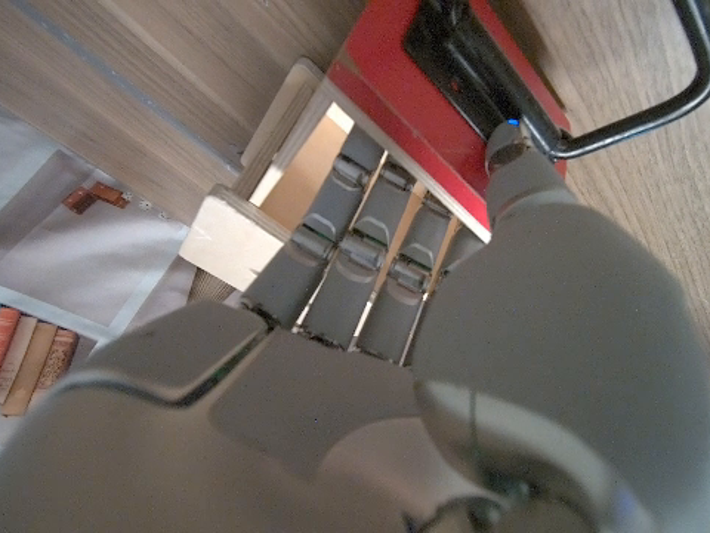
How far is the surface at <101, 175> from where the picture was taken? Spell it out. Fifty-four centimetres.
What's the distance from my viewpoint to the surface at <24, 160>? Spell it out. Fifty centimetres.
Please tell me the depth of the surface at <303, 77> as seen from the camera. Spell it out. Twenty-two centimetres.
Give me the depth of the surface at <602, 119>. Spell it out. Seventeen centimetres.
The surface at <45, 73> to the surface at <101, 175>, how far? Spell it out. Nineteen centimetres.
Find the distance between the surface at <45, 73> and the camera. Spell it out. Thirty-seven centimetres.
